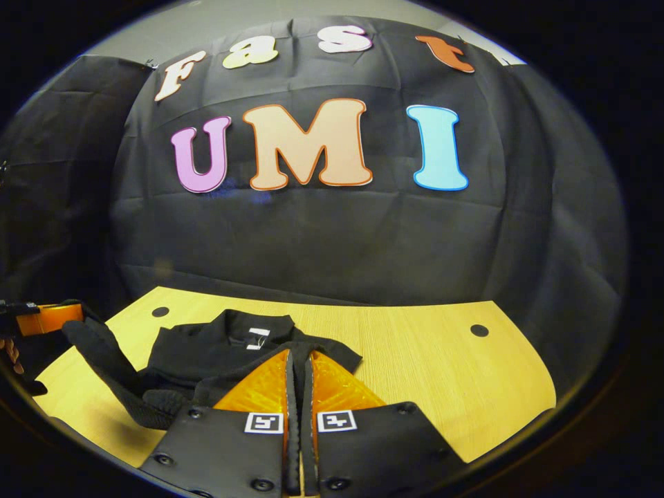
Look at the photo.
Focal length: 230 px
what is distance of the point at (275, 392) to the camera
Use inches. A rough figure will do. 3 in
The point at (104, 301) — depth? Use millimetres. 685 mm
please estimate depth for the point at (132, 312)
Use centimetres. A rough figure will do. 42 cm
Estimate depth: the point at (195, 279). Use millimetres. 728 mm
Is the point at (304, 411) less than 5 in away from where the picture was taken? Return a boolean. true
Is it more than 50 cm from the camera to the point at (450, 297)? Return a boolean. true
